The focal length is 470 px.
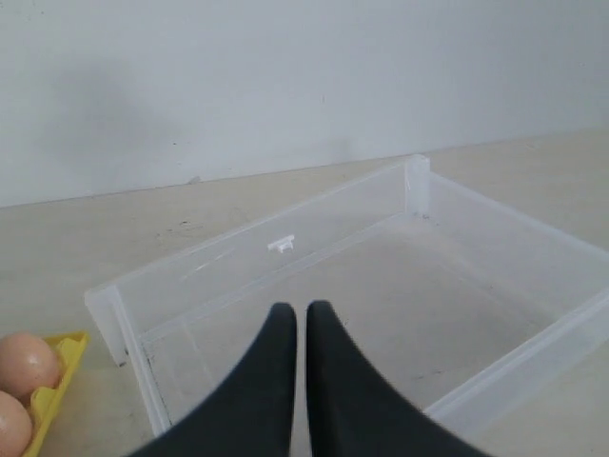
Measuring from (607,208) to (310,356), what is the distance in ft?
1.659

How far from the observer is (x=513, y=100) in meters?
0.642

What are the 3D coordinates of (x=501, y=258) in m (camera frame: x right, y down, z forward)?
(0.185, 0.046, 0.439)

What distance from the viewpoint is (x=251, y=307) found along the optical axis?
0.437 meters

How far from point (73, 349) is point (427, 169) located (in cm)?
36.7

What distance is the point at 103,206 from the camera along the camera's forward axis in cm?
69.2

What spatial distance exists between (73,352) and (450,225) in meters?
0.368

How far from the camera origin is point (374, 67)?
0.623 m

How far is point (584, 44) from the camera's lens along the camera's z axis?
0.599 m

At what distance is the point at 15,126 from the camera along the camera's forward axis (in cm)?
68.0

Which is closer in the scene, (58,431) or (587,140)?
(58,431)

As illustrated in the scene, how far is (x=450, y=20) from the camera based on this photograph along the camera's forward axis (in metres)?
0.590

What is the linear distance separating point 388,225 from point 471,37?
0.274m

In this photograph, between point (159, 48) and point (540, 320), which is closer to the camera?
point (540, 320)

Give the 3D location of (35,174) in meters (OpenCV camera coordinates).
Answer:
(-0.406, -0.052, 0.720)

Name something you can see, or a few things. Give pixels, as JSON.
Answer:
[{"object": "clear box", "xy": [229, 264]}]

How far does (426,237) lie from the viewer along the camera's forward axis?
492 mm

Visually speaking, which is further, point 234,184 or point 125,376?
point 234,184
